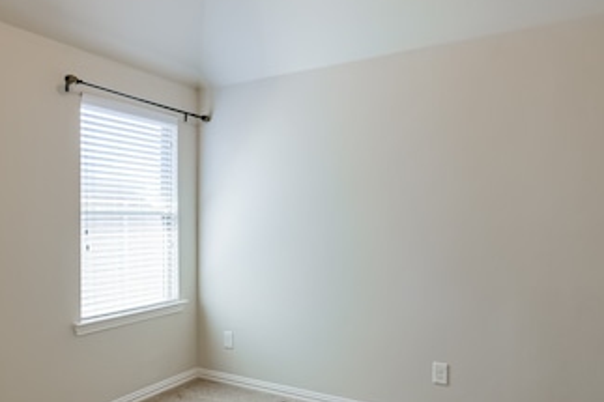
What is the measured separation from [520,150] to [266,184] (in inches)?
62.2

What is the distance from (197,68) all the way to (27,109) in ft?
4.12

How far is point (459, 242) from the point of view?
278 centimetres

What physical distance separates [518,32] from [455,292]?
1.42 m

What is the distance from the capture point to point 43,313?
2602 mm

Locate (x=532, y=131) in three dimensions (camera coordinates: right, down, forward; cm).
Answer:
(118, -35, 263)

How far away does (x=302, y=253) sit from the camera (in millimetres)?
3254

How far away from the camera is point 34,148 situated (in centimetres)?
258

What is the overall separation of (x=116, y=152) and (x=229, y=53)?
38.9 inches

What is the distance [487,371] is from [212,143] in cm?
235

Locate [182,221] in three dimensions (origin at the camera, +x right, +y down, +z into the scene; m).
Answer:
(-0.88, 0.16, 3.56)

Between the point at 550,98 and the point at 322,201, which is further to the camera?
the point at 322,201

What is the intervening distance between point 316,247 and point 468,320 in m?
1.01

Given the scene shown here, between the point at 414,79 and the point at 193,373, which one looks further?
the point at 193,373

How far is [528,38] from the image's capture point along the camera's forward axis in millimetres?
2653

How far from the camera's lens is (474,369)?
2721 millimetres

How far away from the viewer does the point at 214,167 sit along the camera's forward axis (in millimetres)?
3616

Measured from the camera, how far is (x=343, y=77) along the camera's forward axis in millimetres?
3135

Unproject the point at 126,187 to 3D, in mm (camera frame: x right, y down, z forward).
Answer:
(-1145, -79, 3158)

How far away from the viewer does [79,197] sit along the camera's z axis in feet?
9.21
